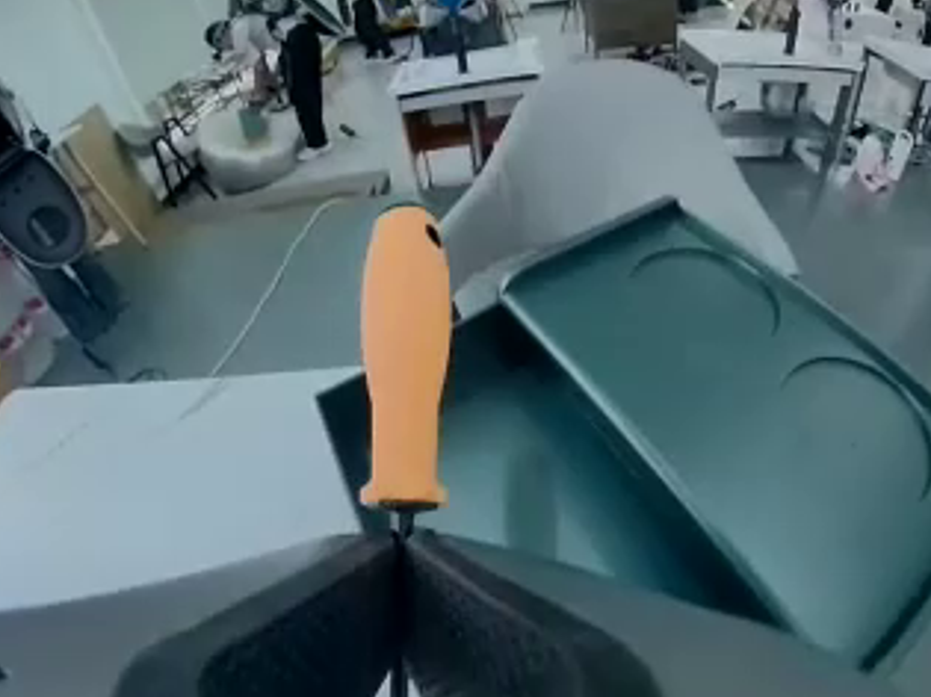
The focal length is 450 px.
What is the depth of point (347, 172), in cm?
287.1
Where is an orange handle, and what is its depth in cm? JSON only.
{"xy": [406, 273], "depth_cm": 11.8}
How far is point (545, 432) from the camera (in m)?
0.241
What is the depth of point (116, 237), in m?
2.451
